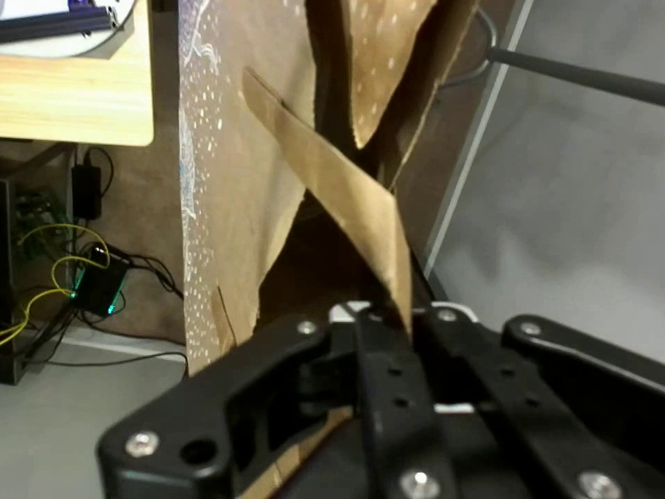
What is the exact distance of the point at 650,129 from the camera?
0.909 meters

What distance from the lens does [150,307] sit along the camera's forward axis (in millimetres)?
1908

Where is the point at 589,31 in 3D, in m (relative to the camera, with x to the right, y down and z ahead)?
(0.554, -0.473, 1.145)

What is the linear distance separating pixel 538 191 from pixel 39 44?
1045mm

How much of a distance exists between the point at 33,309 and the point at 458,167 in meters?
1.548

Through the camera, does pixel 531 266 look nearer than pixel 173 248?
Yes

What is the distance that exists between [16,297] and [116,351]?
0.595m

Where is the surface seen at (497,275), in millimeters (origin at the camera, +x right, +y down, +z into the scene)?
(419, 67, 1329)

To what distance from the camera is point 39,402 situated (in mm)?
1600

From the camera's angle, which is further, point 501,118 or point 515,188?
point 501,118

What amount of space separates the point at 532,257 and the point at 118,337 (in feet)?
5.066

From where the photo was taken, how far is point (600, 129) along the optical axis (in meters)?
1.042

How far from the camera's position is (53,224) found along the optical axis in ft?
5.495

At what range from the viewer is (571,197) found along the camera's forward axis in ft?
3.571

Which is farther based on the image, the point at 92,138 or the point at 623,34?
the point at 623,34

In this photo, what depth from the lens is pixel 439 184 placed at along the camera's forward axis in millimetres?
1711

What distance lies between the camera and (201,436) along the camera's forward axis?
0.290ft

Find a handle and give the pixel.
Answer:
(356, 197)
